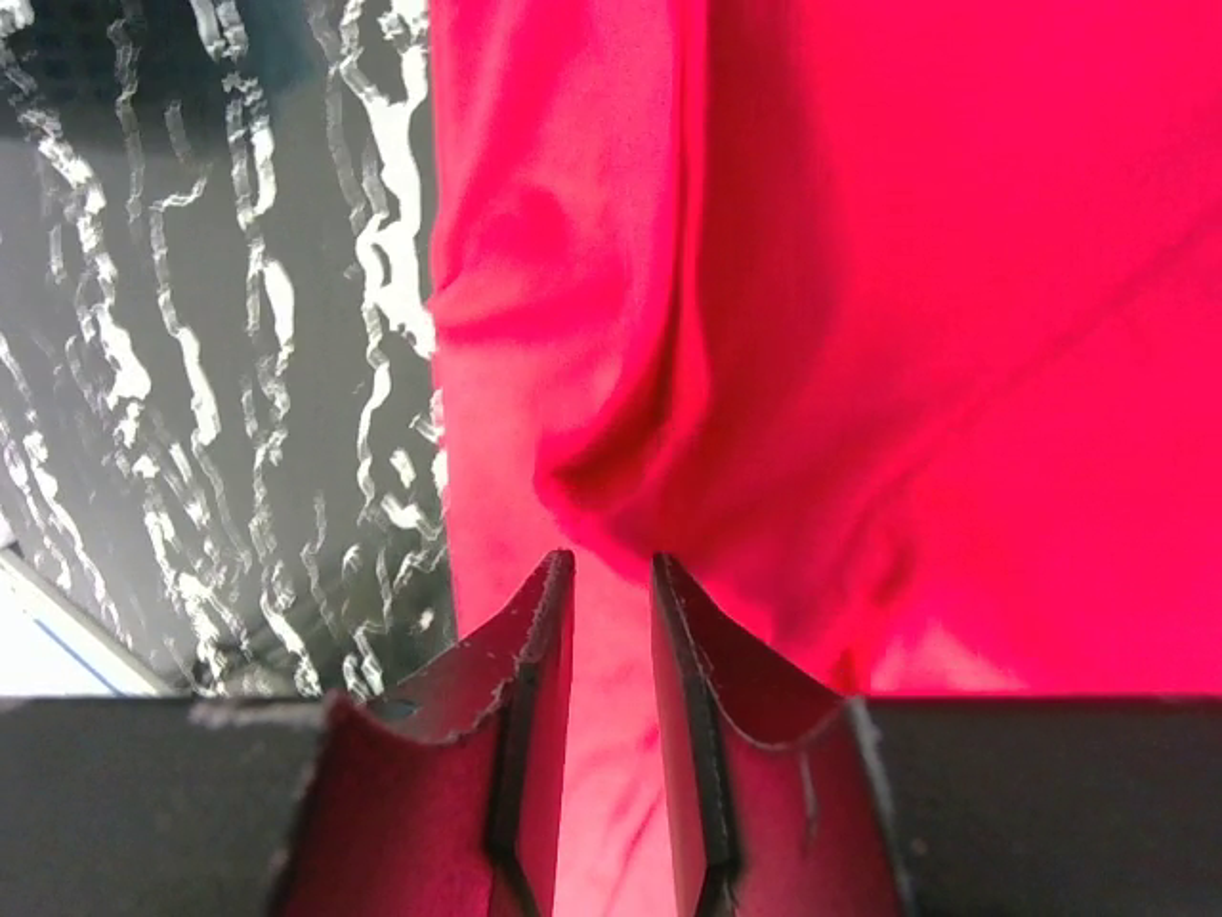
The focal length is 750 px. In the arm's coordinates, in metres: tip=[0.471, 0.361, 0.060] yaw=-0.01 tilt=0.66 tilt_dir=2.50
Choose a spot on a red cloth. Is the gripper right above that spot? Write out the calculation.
Red cloth: pixel (829, 297)
Where the gripper would land: (655, 521)
Offset right in the picture ≈ 0.029 m
Offset up in the picture ≈ 0.051 m
Picture right, in the arm's axes = (cos(yaw), sin(yaw)) = (cos(-0.01), sin(-0.01)) = (1.000, -0.010)
Picture up, in the arm's axes = (-sin(yaw), cos(yaw)) = (0.010, 1.000)
Move = offset right × picture right + offset up × picture up = 0.029 × (1.000, -0.010) + 0.051 × (0.010, 1.000) = (0.030, 0.051) m
Goal = tip + move = (0.471, 0.361) + (0.030, 0.051) = (0.501, 0.412) m
Distance to move = √(0.030² + 0.051²) = 0.059 m
Lined up (within 0.02 m)? 0.059 ≥ 0.02, so no
